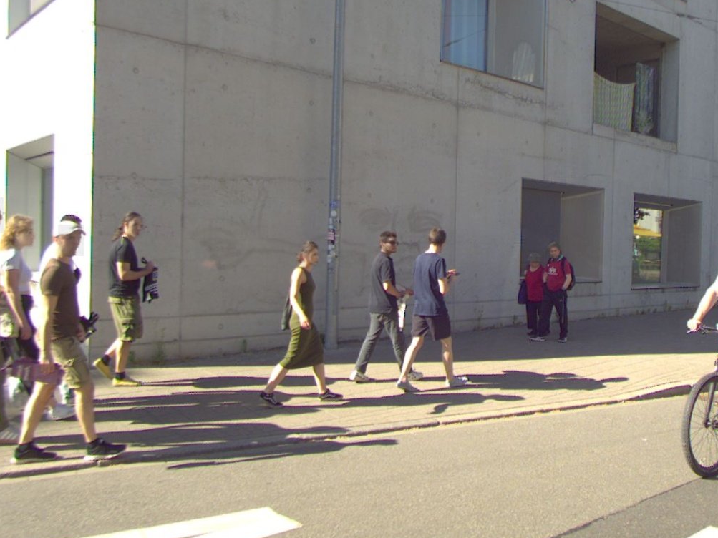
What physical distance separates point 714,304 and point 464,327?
22.5 ft

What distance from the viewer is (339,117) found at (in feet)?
33.0

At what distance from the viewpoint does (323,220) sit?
409 inches

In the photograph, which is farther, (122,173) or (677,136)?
(677,136)

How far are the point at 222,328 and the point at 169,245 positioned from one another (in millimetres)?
1258

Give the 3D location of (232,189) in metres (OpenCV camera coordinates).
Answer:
(-1.63, -1.01, 9.51)

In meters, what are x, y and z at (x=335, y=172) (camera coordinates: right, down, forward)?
(-0.31, -1.31, 10.05)

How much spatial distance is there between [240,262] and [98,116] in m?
2.42

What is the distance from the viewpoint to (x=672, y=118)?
1658 centimetres

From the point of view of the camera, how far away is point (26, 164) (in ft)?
39.1

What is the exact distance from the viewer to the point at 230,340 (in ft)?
31.4

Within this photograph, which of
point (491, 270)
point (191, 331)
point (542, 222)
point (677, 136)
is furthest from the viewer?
point (677, 136)

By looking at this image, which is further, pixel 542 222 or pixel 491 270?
pixel 542 222

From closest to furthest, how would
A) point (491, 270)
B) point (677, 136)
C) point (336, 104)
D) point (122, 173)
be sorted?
point (122, 173)
point (336, 104)
point (491, 270)
point (677, 136)

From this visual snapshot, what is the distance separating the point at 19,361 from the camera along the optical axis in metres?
5.24

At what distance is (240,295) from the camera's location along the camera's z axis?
9.65 meters

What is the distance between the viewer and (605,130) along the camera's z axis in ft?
47.6

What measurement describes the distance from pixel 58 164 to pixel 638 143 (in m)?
11.7

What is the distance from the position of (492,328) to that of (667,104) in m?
8.33

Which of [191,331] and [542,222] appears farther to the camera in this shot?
[542,222]

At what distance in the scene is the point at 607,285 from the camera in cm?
1477

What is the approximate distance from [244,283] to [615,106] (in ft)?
33.2

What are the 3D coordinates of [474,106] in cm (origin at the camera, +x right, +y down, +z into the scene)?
(201, -270, 1215)
